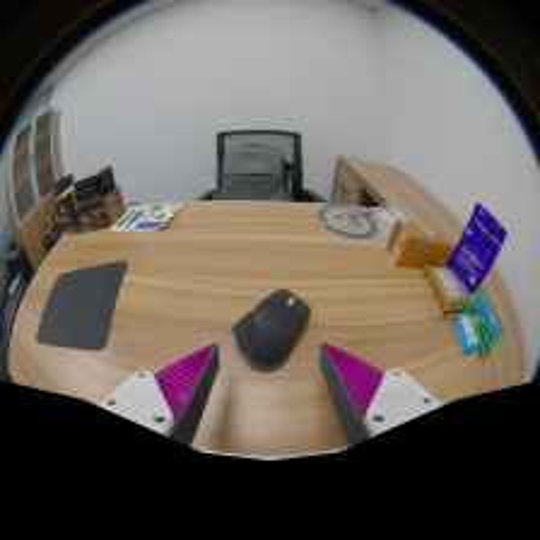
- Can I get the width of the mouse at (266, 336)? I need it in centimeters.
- About 6.4cm, judging by the image.
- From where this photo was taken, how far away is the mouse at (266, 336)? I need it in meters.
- 0.233m or so.
